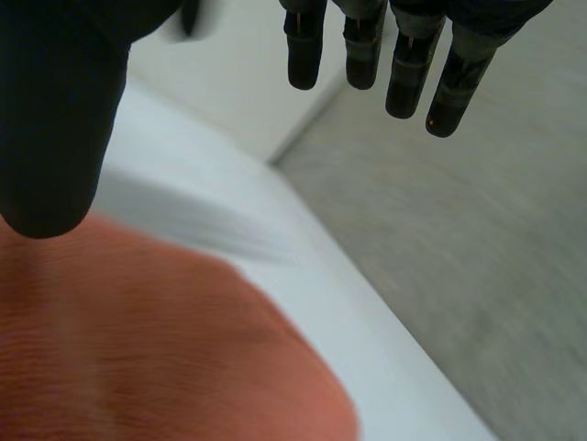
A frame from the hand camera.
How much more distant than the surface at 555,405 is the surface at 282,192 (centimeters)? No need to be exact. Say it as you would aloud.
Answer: Twenty-seven centimetres
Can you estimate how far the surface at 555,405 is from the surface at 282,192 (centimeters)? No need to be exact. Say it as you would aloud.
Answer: Fifty-seven centimetres
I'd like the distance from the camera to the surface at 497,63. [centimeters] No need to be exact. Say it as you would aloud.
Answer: Sixty-eight centimetres
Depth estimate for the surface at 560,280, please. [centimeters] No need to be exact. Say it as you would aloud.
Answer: Fifty-four centimetres
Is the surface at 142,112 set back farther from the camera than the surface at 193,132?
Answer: No
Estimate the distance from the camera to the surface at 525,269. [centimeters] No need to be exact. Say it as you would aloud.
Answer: Fifty-seven centimetres
